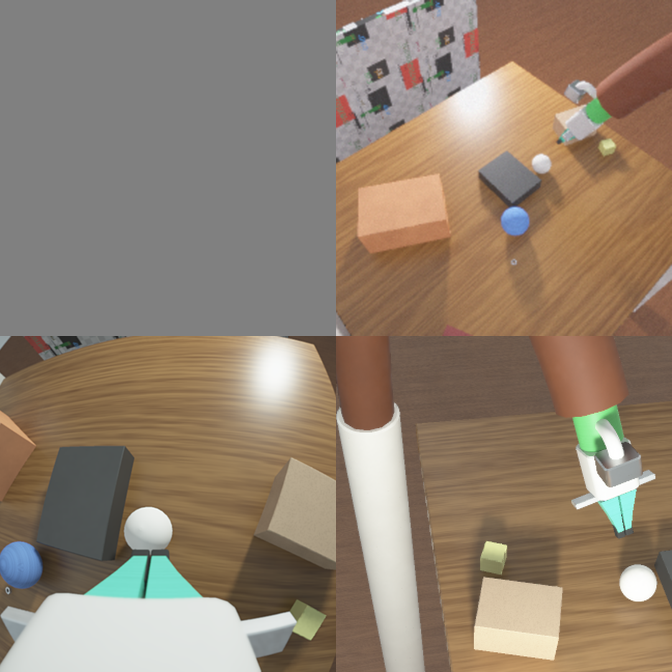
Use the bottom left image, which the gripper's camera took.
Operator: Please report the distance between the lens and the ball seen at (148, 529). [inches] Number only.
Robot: 6.5
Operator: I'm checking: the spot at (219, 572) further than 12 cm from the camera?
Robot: Yes
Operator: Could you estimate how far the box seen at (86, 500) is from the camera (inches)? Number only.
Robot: 7.6
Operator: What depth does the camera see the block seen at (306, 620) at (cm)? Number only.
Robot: 13.5
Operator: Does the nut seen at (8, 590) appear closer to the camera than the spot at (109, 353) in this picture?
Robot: Yes
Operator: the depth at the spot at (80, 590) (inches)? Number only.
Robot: 8.1
